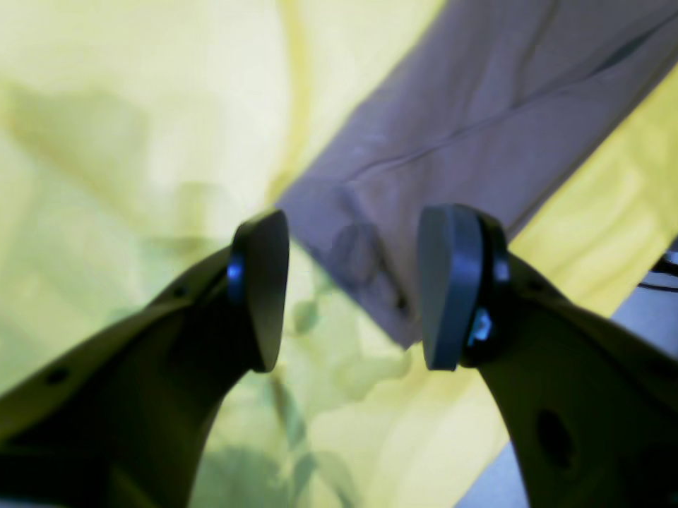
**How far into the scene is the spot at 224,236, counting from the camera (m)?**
From where the picture was taken, the spot at 224,236 is about 0.195 metres away.

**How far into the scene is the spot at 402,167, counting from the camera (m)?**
From where the picture was taken, the spot at 402,167 is about 0.207 metres away.

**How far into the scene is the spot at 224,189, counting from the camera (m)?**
From where the picture was taken, the spot at 224,189 is about 0.191 metres away.

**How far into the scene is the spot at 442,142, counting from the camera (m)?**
From where the picture was taken, the spot at 442,142 is about 0.209 metres away.

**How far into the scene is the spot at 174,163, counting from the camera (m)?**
From where the picture was taken, the spot at 174,163 is about 0.184 metres away.

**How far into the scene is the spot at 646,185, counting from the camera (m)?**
From where the picture was taken, the spot at 646,185 is about 0.251 metres away.

